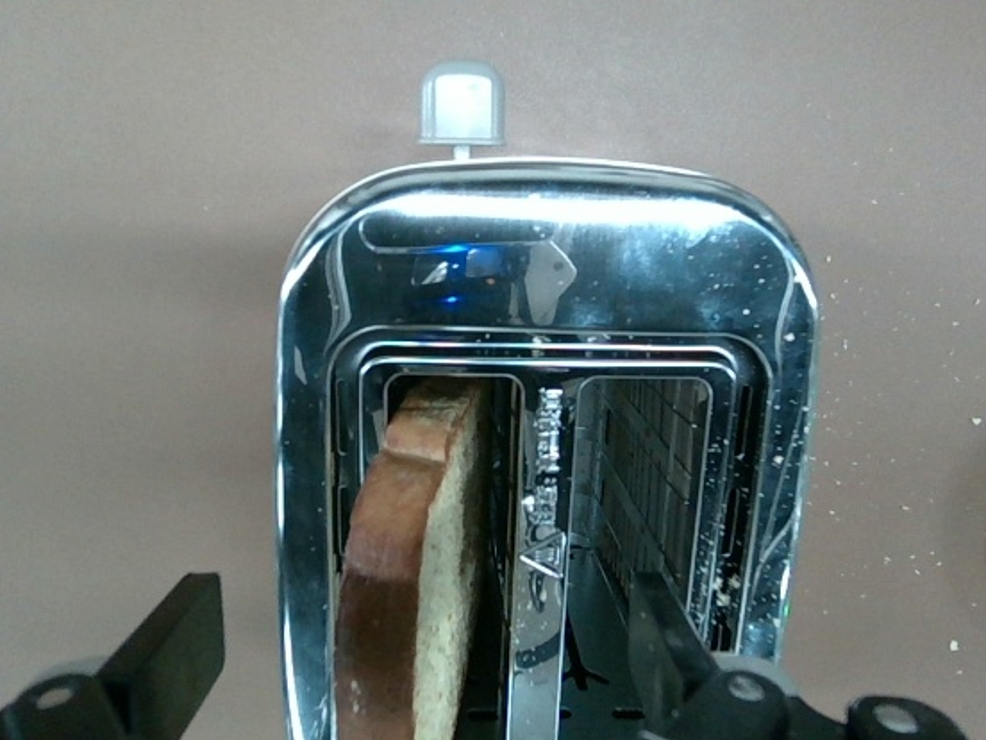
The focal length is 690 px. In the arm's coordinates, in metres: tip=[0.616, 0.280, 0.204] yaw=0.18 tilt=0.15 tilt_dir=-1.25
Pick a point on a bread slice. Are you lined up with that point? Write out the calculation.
Bread slice: pixel (413, 555)
Going straight down, the gripper lands at: (428, 587)
Gap right in the image ~ -0.002 m
Gap up in the image ~ 0.015 m
Image right, in the arm's axes = (cos(yaw), sin(yaw)) = (cos(0.18), sin(0.18)) = (0.984, 0.179)
Image up, in the arm's axes = (-sin(yaw), cos(yaw)) = (-0.179, 0.984)
Move = gap right * image right + gap up * image up = -0.002 * (0.984, 0.179) + 0.015 * (-0.179, 0.984) = (-0.005, 0.014) m
Target = tip + move = (0.616, 0.280) + (-0.005, 0.014) = (0.611, 0.294) m
Distance to move = sqrt((-0.005)**2 + 0.014**2) = 0.015 m
Lined up (within 0.02 m)? 0.015 < 0.02, so yes
